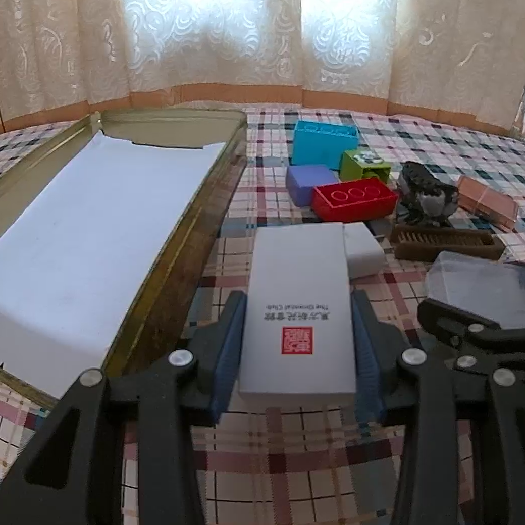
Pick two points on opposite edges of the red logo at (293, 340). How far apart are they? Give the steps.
Physical size: about 1.1 cm
Opposite edges: (281, 340), (312, 340)
Size in the image = 312 - 281 = 31 px
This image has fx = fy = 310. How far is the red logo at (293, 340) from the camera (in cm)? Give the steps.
Distance from the camera = focal length * physical size / size in the image = 310 * 1.1 / 31 = 11.0 cm
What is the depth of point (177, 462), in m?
0.043
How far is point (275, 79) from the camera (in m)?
0.443
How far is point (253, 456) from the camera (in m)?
0.104
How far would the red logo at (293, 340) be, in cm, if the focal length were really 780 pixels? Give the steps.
Distance from the camera = focal length * physical size / size in the image = 780 * 1.1 / 31 = 27.7 cm
